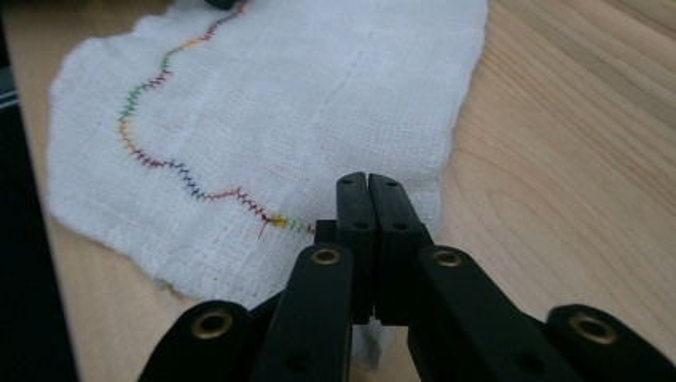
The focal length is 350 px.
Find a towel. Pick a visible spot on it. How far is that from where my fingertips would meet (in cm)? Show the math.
Where the fingertips would meet: at (364, 217), depth ≈ 11.2 cm
Towel: at (257, 99), depth ≈ 14.2 cm
Forward = object depth - fingertip depth = 14.2 - 11.2 = 3.0 cm
Right of the fingertips ≈ -4.2 cm
Down from the fingertips ≈ -4.6 cm
Straight-line distance = sqrt(forward^2 + right^2 + down^2) = sqrt(3.0^2 + (-4.2)^2 + (-4.6)^2) = 6.9 cm
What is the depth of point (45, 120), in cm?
14.2
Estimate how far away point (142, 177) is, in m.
0.12
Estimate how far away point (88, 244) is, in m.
0.11
